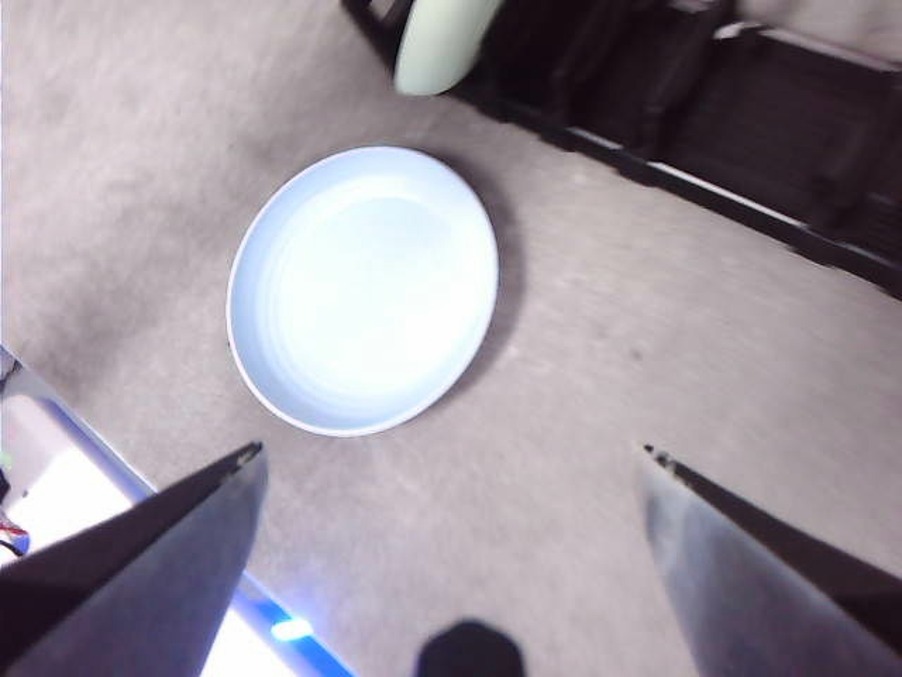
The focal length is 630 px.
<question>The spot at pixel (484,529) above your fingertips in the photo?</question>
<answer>no</answer>
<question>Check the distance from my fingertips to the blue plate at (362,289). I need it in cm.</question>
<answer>32.2 cm</answer>
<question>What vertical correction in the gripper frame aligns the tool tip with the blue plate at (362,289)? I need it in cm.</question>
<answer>5.7 cm down</answer>
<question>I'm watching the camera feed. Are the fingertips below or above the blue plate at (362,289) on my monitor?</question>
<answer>below</answer>
